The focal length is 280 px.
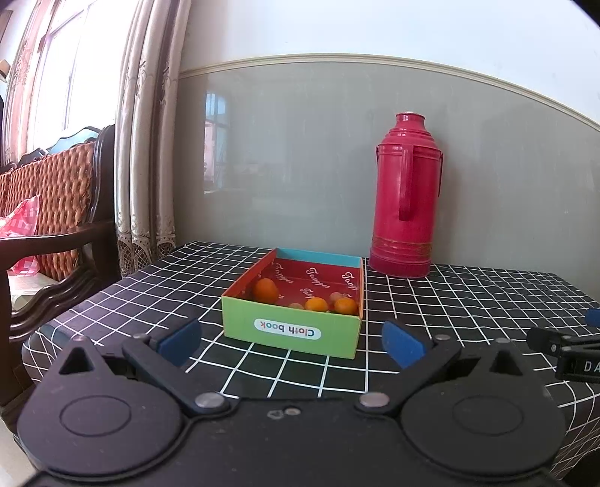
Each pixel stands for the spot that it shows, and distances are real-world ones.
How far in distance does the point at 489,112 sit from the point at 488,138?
0.077 metres

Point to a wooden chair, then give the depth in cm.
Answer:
[56,225], 71.0 cm

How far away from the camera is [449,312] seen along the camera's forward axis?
0.409 meters

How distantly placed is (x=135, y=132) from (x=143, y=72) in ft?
0.597

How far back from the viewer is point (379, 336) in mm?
352

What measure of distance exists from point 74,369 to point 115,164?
787mm

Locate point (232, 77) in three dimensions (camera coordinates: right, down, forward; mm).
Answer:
(-179, -512, 682)

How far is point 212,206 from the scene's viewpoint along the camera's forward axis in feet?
2.583

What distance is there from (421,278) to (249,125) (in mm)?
589

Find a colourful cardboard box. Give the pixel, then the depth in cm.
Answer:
(291,332), 30.7 cm

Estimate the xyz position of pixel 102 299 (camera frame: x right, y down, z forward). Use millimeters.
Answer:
(-325, 77, 388)

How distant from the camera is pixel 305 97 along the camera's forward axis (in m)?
0.659

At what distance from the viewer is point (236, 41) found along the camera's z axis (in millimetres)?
659

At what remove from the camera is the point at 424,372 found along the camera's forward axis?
6.9cm

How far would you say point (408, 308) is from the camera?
0.429 metres

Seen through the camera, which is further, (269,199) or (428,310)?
(269,199)

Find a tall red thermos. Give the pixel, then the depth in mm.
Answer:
(407,195), 503 mm

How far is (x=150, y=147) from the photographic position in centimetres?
66.2

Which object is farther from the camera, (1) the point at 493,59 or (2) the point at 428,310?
(1) the point at 493,59

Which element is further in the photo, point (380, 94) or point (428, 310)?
point (380, 94)
